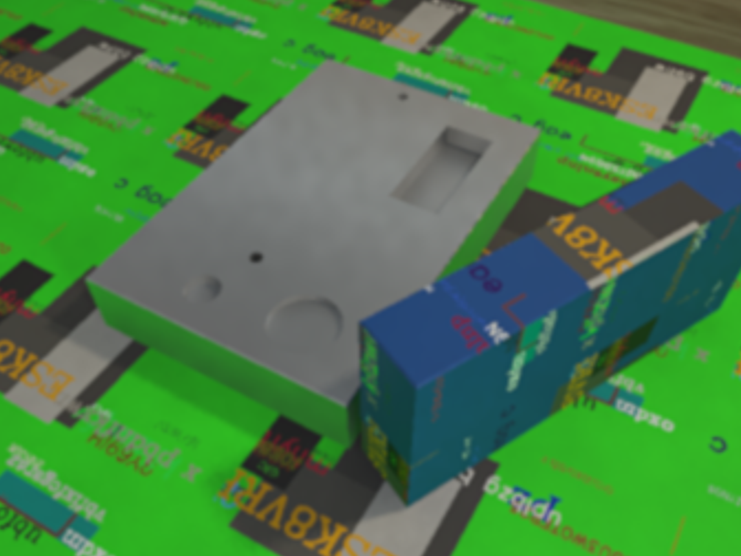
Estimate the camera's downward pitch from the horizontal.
47°
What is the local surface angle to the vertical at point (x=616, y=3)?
0°
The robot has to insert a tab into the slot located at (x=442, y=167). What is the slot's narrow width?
2.5 cm
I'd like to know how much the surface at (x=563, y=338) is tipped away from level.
90°
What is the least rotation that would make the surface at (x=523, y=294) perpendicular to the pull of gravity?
0°
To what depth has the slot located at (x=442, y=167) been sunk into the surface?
1.0 cm
